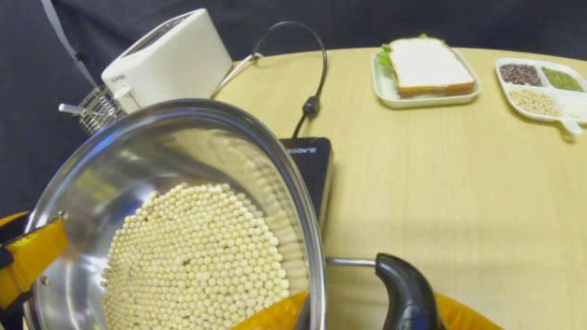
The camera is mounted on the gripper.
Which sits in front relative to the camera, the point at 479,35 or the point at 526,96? the point at 526,96
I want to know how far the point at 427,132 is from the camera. 345 millimetres
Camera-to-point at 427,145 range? 331 millimetres
